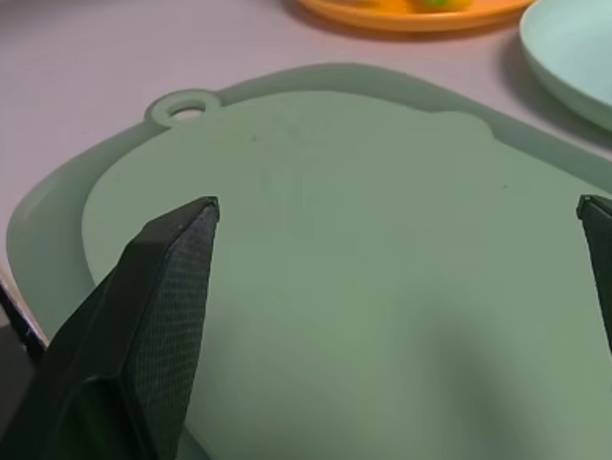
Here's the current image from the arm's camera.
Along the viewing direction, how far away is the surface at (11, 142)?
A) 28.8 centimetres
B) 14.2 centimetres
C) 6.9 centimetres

A

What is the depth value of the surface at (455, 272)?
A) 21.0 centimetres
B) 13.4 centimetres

A

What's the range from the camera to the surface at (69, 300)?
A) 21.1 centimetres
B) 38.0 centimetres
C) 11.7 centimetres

A

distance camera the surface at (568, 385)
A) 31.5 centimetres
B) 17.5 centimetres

B

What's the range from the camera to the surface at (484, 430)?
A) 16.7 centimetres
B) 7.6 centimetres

A

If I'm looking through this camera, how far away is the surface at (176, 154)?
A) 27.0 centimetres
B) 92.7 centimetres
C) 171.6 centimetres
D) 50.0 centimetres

A

